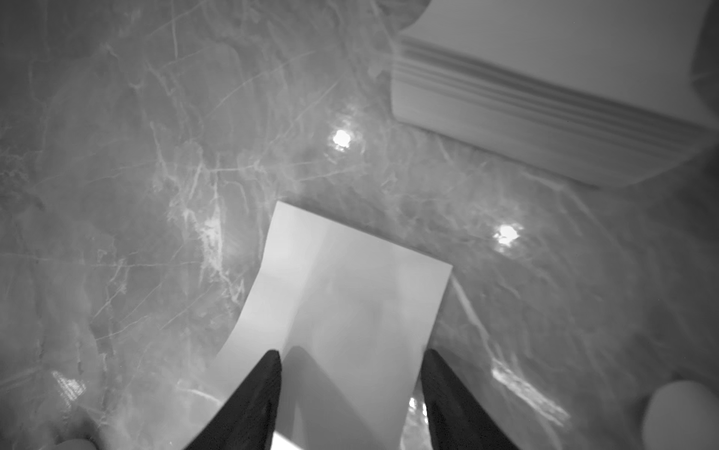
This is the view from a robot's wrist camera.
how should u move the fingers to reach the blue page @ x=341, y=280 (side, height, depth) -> 0.5 centimetres to the left, 1.9 centimetres up, 2.2 centimetres forward.
